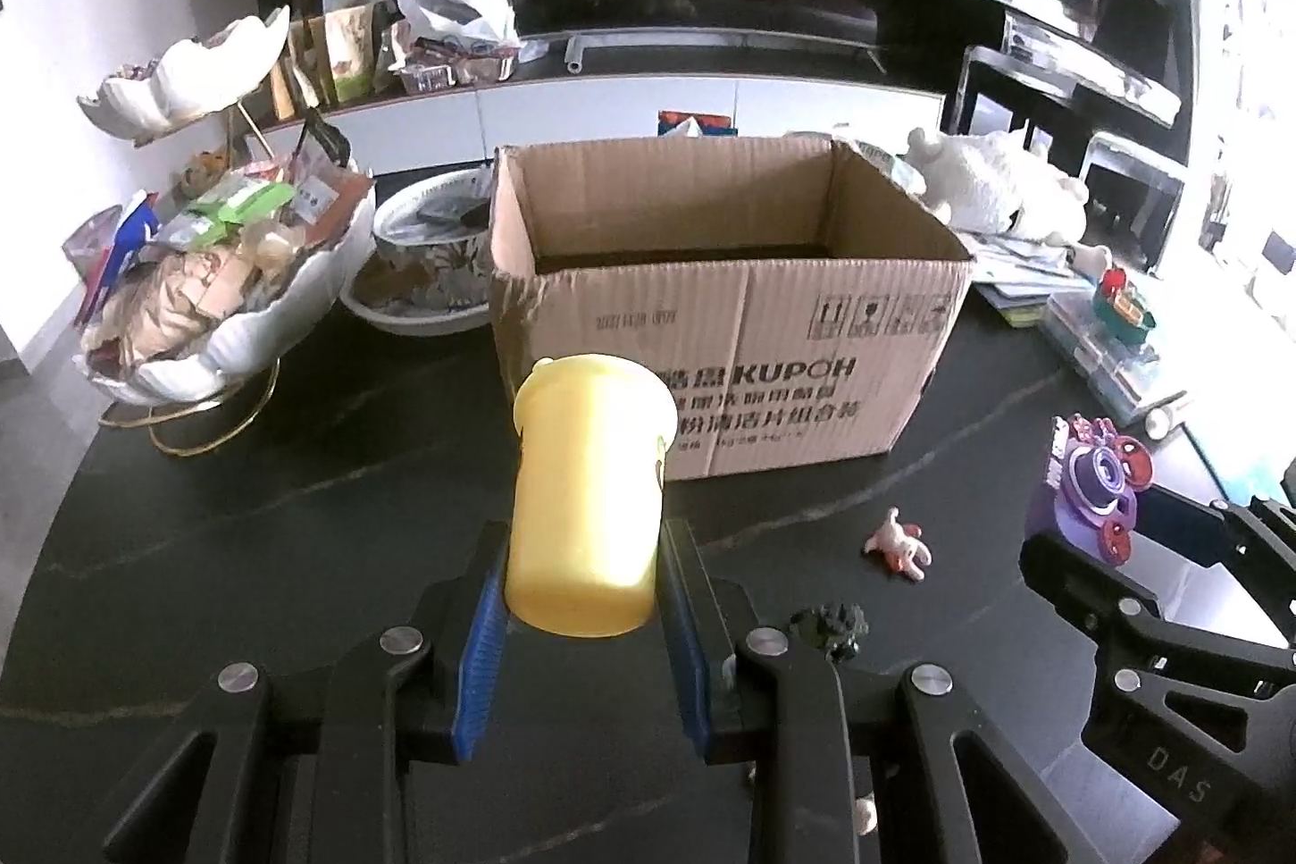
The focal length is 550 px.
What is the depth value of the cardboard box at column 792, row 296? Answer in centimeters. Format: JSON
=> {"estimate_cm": 22.0}
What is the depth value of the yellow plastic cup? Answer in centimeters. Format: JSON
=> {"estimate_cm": 11.9}
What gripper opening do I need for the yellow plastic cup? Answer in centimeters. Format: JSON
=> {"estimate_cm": 3.0}
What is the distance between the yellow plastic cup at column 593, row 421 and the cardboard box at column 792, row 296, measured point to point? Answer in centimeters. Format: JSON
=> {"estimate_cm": 14.1}
